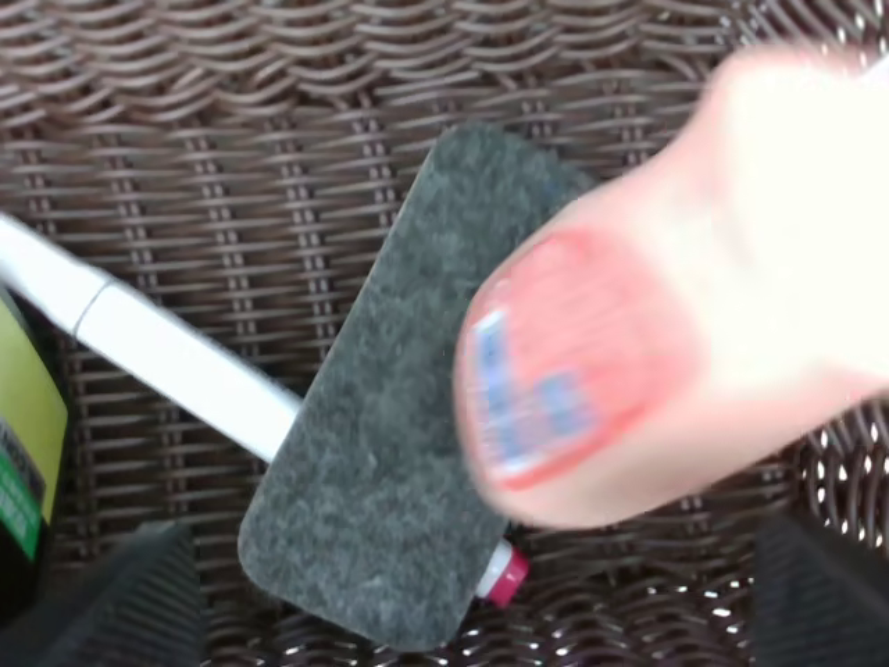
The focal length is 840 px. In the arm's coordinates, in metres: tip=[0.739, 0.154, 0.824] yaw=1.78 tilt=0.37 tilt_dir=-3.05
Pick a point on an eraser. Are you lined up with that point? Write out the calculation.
Eraser: at (404, 403)
Where the gripper would land: (455, 473)
Offset right in the image ~ -0.010 m
Offset up in the image ~ 0.014 m
Image right, in the arm's axes = (cos(yaw), sin(yaw)) = (cos(1.78), sin(1.78)) = (-0.208, 0.978)
Image up, in the arm's axes = (-sin(yaw), cos(yaw)) = (-0.978, -0.208)
Move = offset right * image right + offset up * image up = -0.010 * (-0.208, 0.978) + 0.014 * (-0.978, -0.208) = (-0.012, -0.013) m
Target = tip + move = (0.739, 0.154) + (-0.012, -0.013) = (0.727, 0.141) m
Length of the move = sqrt((-0.012)**2 + (-0.013)**2) = 0.018 m
Lined up (within 0.02 m)? 0.018 < 0.02, so yes
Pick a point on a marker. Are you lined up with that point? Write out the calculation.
Marker: at (168, 349)
Where the gripper would land: (455, 473)
Offset right in the image ~ -0.064 m
Offset up in the image ~ 0.026 m
Image right, in the arm's axes = (cos(yaw), sin(yaw)) = (cos(1.78), sin(1.78)) = (-0.208, 0.978)
Image up, in the arm's axes = (-sin(yaw), cos(yaw)) = (-0.978, -0.208)
Move = offset right * image right + offset up * image up = -0.064 * (-0.208, 0.978) + 0.026 * (-0.978, -0.208) = (-0.012, -0.068) m
Target = tip + move = (0.739, 0.154) + (-0.012, -0.068) = (0.727, 0.086) m
Length of the move = sqrt((-0.012)**2 + (-0.068)**2) = 0.069 m
Lined up (within 0.02 m)? 0.069 >= 0.02, so no
